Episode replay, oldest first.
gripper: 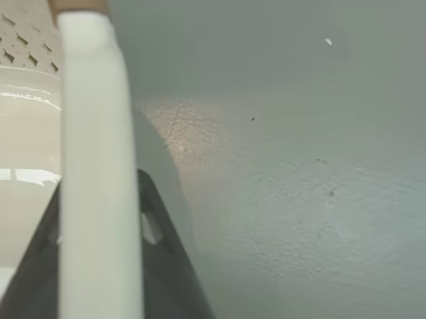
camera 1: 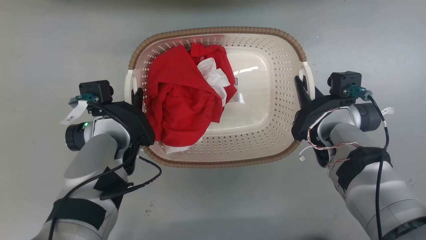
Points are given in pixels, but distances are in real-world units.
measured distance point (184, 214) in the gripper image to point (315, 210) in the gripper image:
0.057 m.
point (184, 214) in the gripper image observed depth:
0.218 m.
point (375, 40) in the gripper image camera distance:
0.227 m.
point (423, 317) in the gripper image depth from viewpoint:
0.214 m.
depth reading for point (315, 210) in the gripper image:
0.219 m.
